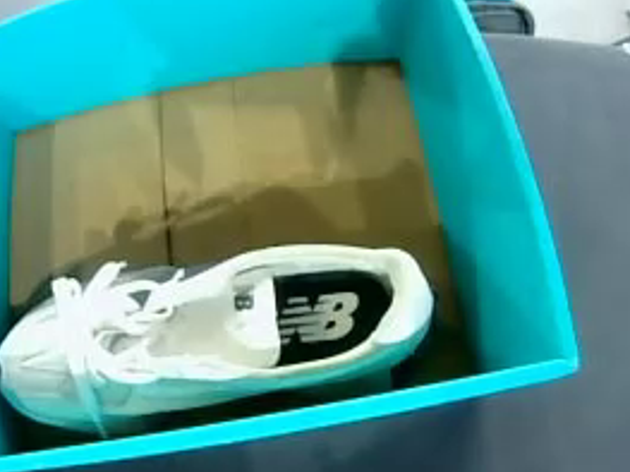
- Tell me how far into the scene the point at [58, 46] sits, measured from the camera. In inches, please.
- 13.1 in
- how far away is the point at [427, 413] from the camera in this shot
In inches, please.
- 13.4 in
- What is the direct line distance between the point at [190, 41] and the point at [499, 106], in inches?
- 9.5 in
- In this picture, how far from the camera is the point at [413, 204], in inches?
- 15.4 in
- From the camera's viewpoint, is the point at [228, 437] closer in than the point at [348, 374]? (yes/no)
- yes
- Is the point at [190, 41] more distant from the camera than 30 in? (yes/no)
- no
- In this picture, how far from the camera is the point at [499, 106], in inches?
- 10.7 in
